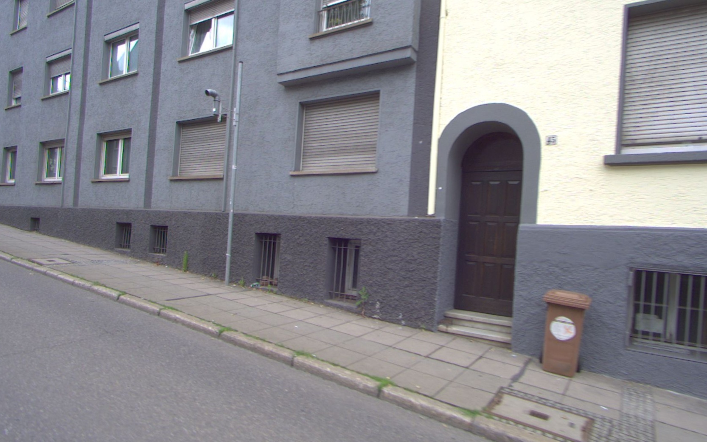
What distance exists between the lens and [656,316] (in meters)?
4.76

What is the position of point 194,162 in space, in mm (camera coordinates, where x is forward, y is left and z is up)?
(9846, 3619, 1277)

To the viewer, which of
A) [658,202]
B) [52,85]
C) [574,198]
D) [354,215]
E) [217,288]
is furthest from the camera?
[52,85]

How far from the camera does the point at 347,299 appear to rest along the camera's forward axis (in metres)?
7.33

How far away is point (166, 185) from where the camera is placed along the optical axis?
10.1 meters

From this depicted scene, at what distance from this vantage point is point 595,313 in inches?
192

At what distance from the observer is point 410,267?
6257 mm

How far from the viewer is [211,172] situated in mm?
9470

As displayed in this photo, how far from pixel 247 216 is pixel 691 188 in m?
7.04

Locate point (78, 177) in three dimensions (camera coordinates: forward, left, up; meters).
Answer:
(12.55, 7.90, 1.19)

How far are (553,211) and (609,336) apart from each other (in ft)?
5.23

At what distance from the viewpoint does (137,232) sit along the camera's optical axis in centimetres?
1054

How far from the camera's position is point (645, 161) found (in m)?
4.72

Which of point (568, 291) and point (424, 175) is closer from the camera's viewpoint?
point (568, 291)

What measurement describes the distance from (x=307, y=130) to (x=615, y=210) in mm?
5258

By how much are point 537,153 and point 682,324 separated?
2.66 meters

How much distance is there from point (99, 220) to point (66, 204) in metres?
2.13

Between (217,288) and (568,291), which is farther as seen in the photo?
(217,288)

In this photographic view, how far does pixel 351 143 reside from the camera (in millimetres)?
7380

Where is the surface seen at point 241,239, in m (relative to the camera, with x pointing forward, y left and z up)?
(8.44, 2.22, -0.35)

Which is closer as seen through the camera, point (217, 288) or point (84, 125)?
point (217, 288)

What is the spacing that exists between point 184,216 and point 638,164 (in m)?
8.53

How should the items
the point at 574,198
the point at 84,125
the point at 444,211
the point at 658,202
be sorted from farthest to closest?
the point at 84,125 → the point at 444,211 → the point at 574,198 → the point at 658,202
